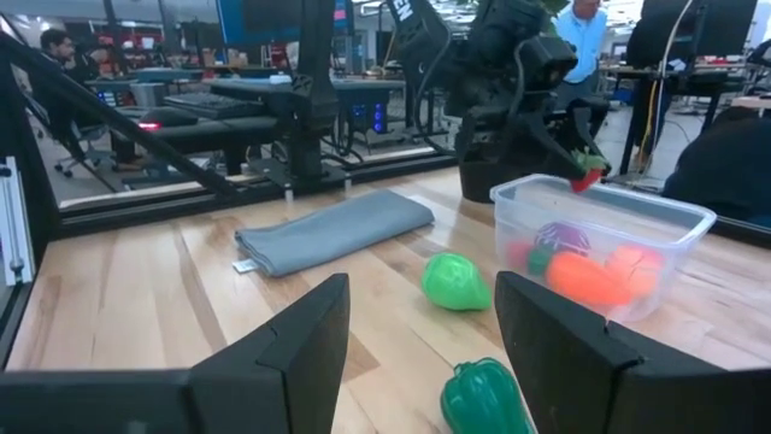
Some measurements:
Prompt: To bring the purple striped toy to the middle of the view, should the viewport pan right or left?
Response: right

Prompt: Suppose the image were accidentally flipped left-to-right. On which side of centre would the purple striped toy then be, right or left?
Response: left

